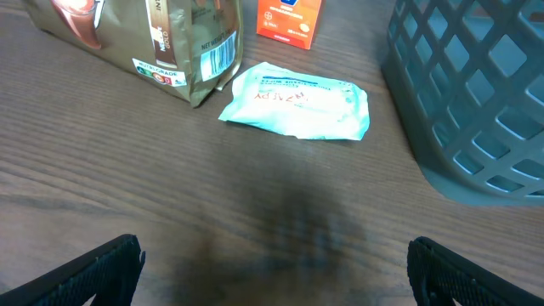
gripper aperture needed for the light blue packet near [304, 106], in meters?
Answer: 0.056 meters.
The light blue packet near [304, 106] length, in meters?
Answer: 0.126 meters.
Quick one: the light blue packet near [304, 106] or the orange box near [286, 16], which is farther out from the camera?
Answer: The orange box.
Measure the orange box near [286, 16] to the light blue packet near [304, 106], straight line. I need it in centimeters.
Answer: 13.0 centimeters.
